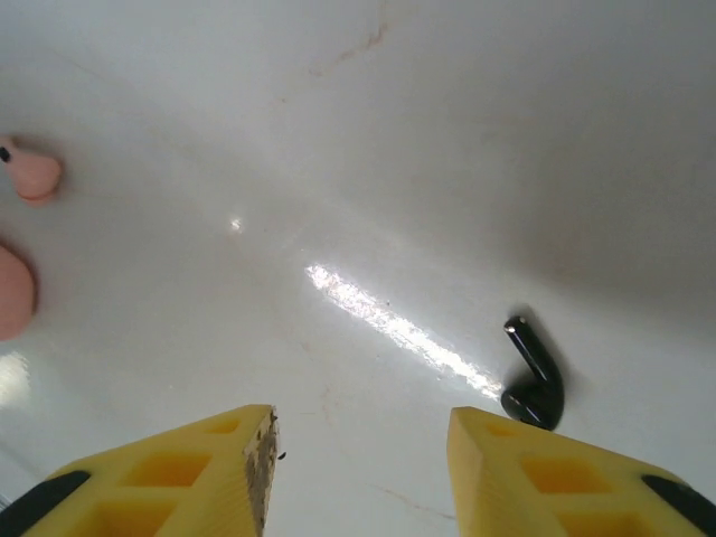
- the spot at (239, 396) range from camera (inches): 7
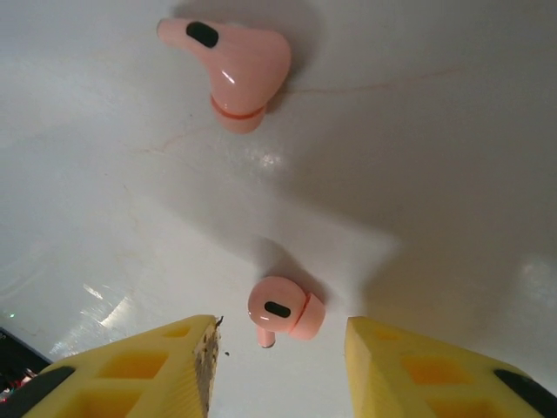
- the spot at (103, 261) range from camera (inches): 6
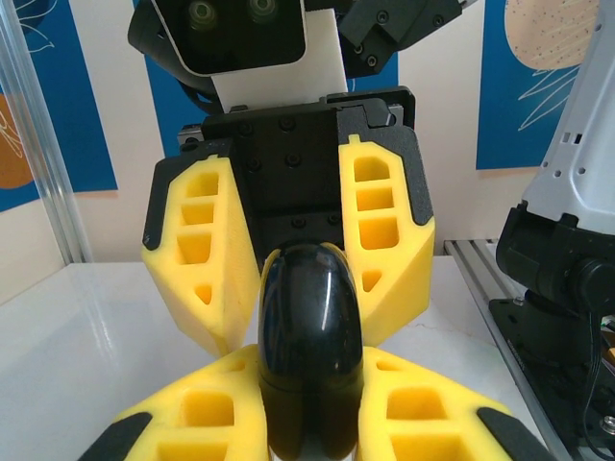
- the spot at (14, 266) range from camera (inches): 26
